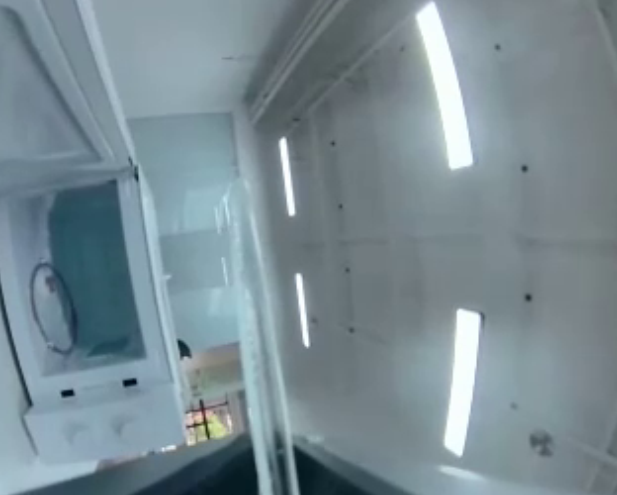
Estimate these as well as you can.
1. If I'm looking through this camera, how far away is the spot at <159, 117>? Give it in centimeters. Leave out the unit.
453.8
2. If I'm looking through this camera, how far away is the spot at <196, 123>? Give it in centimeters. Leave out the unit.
481.1
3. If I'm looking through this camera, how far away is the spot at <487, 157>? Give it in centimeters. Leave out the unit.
248.6
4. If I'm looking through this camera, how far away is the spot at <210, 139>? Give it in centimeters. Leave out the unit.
491.6
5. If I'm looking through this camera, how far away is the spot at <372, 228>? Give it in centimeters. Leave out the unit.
399.7
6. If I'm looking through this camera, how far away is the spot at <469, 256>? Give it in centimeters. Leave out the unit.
270.4
